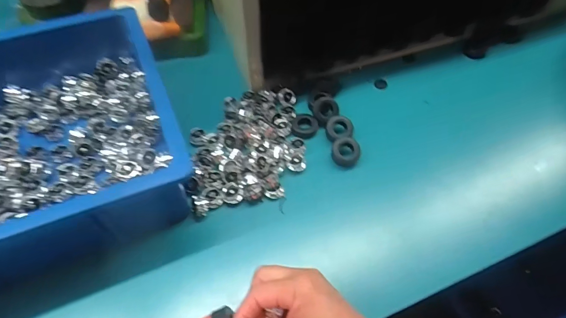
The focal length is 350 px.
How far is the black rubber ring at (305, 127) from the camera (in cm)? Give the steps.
Edges: (291, 126), (319, 126)
Actual size ≈ 4.0 cm
Apparent size = 319 - 291 = 28 px
Distance = focal length * actual size / apparent size = 350 * 4.0 / 28 = 50.0 cm
